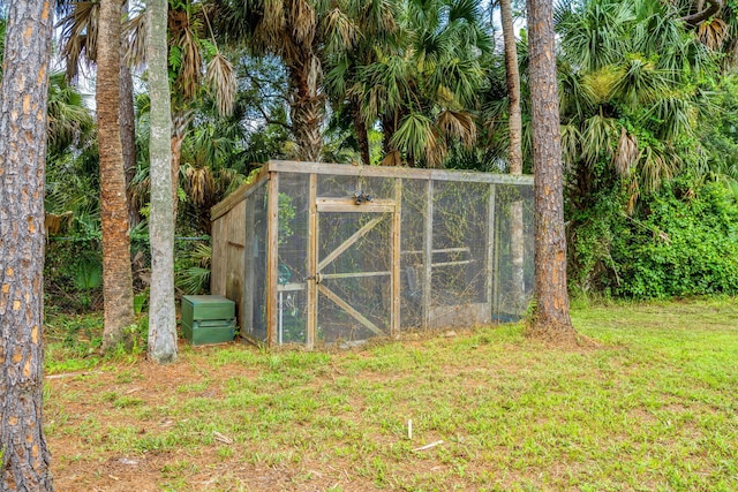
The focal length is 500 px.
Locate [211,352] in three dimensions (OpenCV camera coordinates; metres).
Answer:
(-1.72, 1.16, 5.52)

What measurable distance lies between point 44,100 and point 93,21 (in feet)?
18.3

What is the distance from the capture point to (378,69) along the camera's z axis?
7.74m

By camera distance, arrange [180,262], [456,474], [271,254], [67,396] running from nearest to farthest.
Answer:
[456,474] < [67,396] < [271,254] < [180,262]

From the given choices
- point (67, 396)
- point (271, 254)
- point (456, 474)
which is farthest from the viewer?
point (271, 254)

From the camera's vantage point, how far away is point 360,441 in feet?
10.4

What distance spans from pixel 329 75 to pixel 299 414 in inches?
232

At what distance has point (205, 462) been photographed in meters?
2.90

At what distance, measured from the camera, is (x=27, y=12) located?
2.23 metres

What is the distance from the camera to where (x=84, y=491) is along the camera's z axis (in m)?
2.52

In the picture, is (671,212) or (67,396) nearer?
(67,396)

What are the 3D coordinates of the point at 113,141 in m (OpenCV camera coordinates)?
(-2.75, -1.13, 5.43)

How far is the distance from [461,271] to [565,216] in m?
3.65

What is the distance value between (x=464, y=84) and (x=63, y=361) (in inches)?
244

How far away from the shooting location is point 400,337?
241 inches

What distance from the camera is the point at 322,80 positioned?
26.1ft

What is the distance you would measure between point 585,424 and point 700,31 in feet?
30.2

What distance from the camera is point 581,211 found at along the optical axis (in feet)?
29.7

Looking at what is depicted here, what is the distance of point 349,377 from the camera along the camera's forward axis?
464 cm

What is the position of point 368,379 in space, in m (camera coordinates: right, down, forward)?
(-0.01, 1.21, 4.58)

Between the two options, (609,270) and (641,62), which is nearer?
(641,62)

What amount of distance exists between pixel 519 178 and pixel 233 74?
3.99 metres

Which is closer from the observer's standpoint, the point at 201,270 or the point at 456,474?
the point at 456,474
